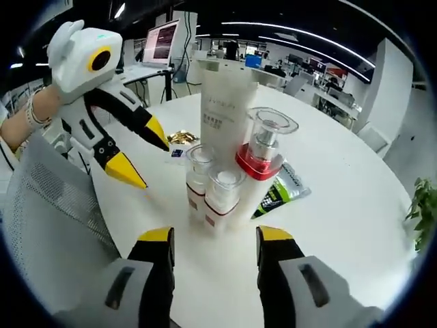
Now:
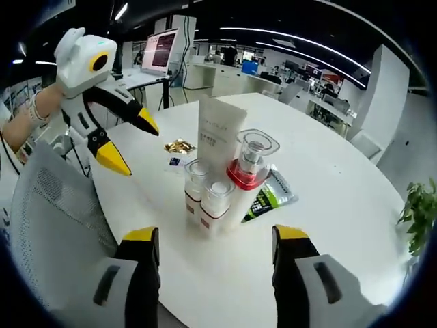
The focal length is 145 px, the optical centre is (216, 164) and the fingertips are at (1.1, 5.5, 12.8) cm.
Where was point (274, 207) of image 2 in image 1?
[286, 201]
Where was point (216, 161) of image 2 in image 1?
[222, 147]
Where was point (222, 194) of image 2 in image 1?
[230, 185]
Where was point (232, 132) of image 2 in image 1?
[241, 110]
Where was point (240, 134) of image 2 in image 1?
[252, 111]
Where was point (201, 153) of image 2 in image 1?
[205, 138]
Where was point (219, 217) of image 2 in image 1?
[226, 213]
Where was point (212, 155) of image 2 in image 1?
[217, 139]
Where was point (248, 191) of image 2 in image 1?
[261, 181]
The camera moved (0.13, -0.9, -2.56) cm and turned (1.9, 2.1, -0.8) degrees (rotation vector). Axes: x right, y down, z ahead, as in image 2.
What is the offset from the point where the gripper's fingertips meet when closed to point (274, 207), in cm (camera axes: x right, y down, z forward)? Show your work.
Match in image 1: (286, 201)
Lens distortion: too large to triangulate
Estimated depth ≈ 26.7 cm
Right of the camera ≈ 11.8 cm
Down from the camera ≈ 8.7 cm
Offset = (right, down, depth) − fingertips = (11.8, 8.7, 26.7) − (1.1, 5.5, 12.8) = (10.7, 3.2, 13.9) cm
If I closed now, would that point be between the fingertips? no
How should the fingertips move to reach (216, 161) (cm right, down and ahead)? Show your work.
Match in image 1: (222, 147)
Lens distortion: small
Without the rotation = (222, 147) rotated by (-1.9, -2.1, 0.8) degrees = (217, 152)
Shift in y = 152 − 161 = -9 px, too small to triangulate
Estimated depth ≈ 16.6 cm
Right of the camera = (x − centre x) × depth / focal length = (216 − 216) × 16.6 / 145 = 0.0 cm
Down from the camera = (y − centre y) × depth / focal length = (161 − 164) × 16.6 / 145 = -0.3 cm
Offset = (right, down, depth) − fingertips = (0.0, -0.3, 16.6) − (1.1, 5.5, 12.8) = (-1.1, -5.8, 3.8) cm
If I closed now, would that point be between the fingertips? no
